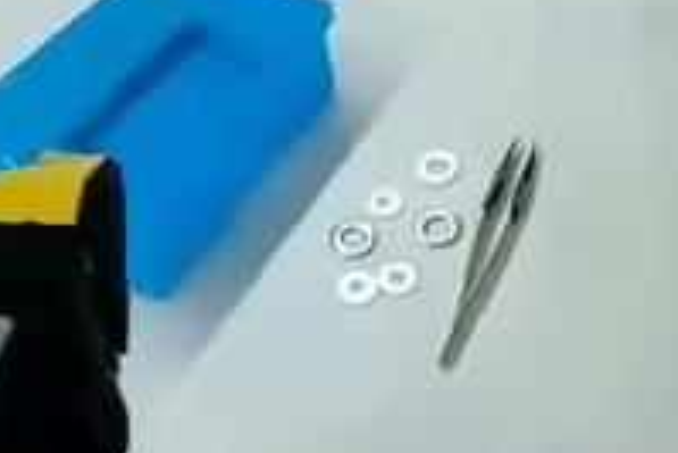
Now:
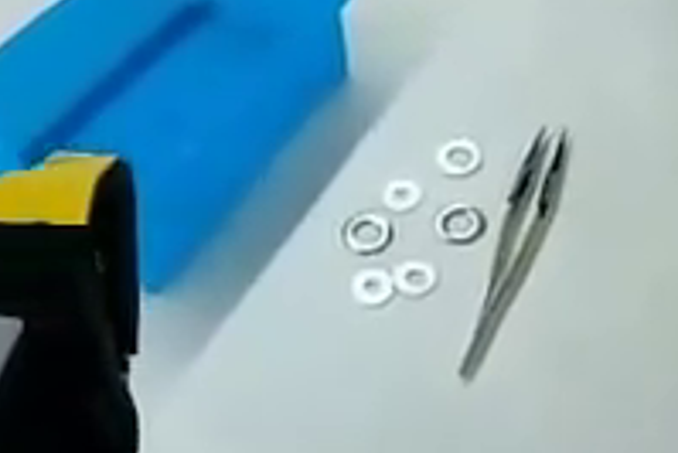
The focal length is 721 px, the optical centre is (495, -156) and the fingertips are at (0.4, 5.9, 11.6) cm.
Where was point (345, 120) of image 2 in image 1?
[333, 136]
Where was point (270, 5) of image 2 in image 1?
[260, 29]
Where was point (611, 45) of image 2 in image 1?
[584, 60]
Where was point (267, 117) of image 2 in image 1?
[259, 135]
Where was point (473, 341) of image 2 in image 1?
[451, 337]
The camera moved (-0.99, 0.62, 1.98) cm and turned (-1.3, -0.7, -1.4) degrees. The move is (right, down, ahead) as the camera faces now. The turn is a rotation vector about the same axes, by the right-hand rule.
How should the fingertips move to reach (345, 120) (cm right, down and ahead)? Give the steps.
Same point in image 1: (333, 136)
Lens distortion: too large to triangulate
Estimated depth: about 30.0 cm
Right of the camera: about -6.7 cm
Down from the camera: about 12.3 cm
Offset = (right, down, depth) - fingertips = (-6.7, 12.3, 30.0) - (0.4, 5.9, 11.6) = (-7.1, 6.4, 18.4) cm
Between the fingers? no
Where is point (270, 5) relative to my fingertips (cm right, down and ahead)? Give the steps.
Same point in image 1: (260, 29)
Lens distortion: too large to triangulate
Estimated depth: about 33.6 cm
Right of the camera: about -11.0 cm
Down from the camera: about 7.9 cm
Offset = (right, down, depth) - fingertips = (-11.0, 7.9, 33.6) - (0.4, 5.9, 11.6) = (-11.4, 2.0, 22.0) cm
Between the fingers? no
